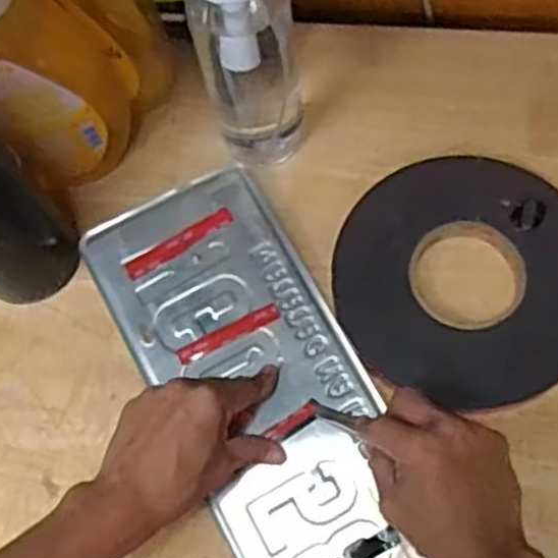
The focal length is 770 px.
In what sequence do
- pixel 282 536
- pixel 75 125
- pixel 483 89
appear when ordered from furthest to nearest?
1. pixel 483 89
2. pixel 75 125
3. pixel 282 536

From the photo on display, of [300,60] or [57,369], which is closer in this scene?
[57,369]

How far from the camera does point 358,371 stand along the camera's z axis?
0.538 metres

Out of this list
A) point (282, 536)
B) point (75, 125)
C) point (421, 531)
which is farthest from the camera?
point (75, 125)

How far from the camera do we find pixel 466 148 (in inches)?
24.01

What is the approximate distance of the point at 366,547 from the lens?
1.640 feet

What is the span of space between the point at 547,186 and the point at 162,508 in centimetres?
35.7

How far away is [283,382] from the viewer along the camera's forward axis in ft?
1.778

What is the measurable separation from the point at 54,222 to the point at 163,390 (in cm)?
17.2

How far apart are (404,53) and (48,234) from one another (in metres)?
0.322

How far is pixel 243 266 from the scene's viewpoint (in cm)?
56.9

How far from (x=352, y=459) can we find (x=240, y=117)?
0.254 meters

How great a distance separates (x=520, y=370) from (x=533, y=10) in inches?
13.73

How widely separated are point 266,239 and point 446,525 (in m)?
0.249

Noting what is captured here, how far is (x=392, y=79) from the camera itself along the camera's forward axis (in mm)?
635

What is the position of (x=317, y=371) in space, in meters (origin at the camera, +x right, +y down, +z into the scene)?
(0.028, 0.065, 0.541)

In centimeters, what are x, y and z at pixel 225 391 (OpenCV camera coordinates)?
(-3.3, 7.0, 48.1)

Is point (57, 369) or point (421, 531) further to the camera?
point (57, 369)

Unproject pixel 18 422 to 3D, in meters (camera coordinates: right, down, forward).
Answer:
(-0.184, 0.102, 0.557)

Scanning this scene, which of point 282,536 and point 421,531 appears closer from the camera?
point 421,531

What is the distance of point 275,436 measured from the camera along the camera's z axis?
529 mm

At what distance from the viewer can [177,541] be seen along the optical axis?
518mm

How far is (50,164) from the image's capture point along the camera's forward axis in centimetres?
57.6
